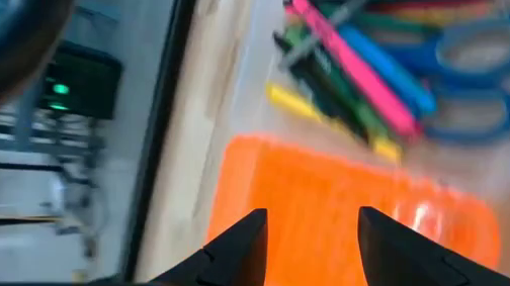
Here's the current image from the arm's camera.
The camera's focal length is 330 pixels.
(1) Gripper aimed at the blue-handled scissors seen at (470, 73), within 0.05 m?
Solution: no
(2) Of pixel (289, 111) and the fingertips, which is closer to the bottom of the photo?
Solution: the fingertips
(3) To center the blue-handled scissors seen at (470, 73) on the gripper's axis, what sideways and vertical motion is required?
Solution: 9.5 cm to the right and 4.3 cm up
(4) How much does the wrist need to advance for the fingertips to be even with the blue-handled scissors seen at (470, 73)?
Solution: 9.7 cm
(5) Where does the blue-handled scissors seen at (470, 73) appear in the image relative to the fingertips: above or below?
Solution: above
